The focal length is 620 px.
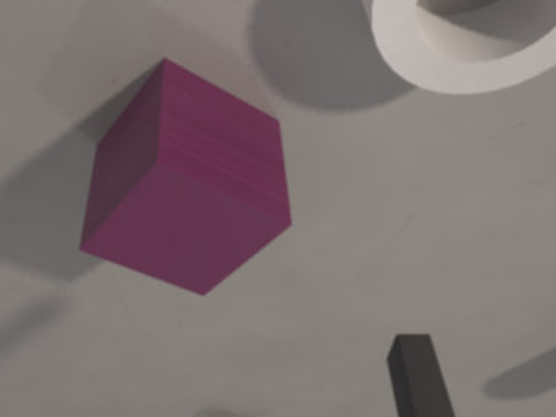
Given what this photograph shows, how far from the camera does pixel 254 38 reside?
0.15 metres

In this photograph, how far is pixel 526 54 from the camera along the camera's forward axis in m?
0.14

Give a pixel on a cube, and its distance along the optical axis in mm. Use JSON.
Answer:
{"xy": [186, 182], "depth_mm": 134}

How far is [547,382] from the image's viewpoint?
31.3 centimetres

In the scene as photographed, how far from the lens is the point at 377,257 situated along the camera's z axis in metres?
0.23

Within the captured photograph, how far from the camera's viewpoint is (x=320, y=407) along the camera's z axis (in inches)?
12.61

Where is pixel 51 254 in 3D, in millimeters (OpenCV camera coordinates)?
(-78, 16, 209)

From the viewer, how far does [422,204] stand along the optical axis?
0.20 meters

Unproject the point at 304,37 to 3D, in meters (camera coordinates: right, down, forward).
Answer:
(0.006, -0.042, 0.152)

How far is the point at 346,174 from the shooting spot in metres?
0.19

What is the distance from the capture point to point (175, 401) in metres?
0.30
